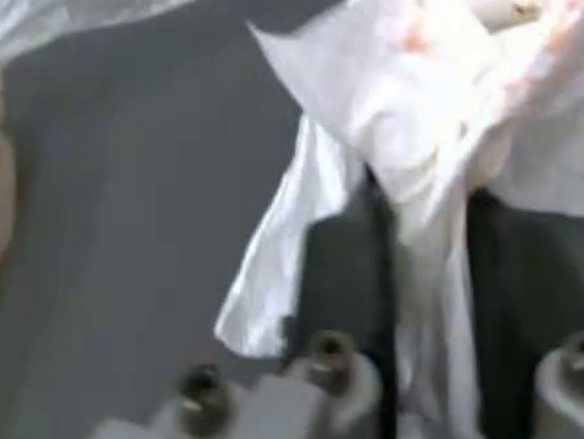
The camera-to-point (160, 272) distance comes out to 14.7 cm.
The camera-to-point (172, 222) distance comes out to 15.3 cm.
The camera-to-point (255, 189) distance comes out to 15.4 cm.
